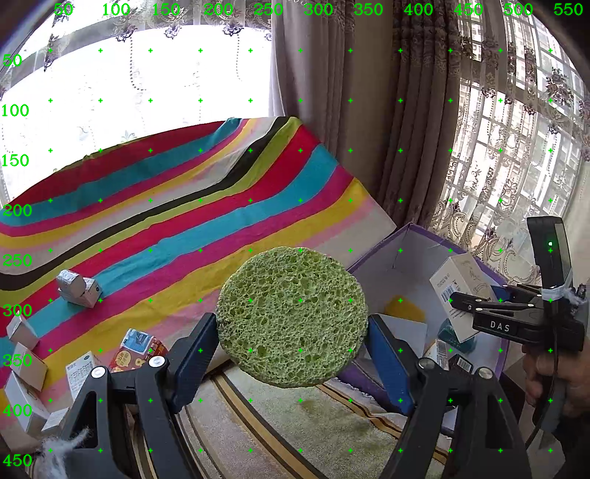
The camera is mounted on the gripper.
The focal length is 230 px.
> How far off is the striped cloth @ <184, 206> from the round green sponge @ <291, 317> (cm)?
40.2 centimetres.
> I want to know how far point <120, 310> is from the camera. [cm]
21.4 centimetres.
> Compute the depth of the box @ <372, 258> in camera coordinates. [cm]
33.1 centimetres.
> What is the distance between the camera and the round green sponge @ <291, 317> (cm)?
10.5 centimetres.
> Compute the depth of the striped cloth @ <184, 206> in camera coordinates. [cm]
42.0 centimetres.
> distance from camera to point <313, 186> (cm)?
45.9 centimetres.
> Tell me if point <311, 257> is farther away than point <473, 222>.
No.
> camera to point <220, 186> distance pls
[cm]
49.9 centimetres.
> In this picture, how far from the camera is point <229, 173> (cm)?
51.7 centimetres.
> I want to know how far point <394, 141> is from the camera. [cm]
84.2 centimetres.
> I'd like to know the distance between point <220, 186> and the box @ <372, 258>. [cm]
37.4 centimetres.
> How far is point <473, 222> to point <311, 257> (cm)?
109.6 centimetres.
